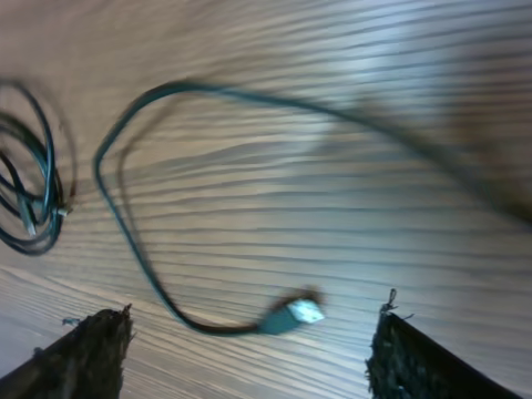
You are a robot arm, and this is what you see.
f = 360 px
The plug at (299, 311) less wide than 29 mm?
yes
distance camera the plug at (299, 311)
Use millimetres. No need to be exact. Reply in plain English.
In camera coordinates, the plug at (299, 311) has a depth of 210 mm.
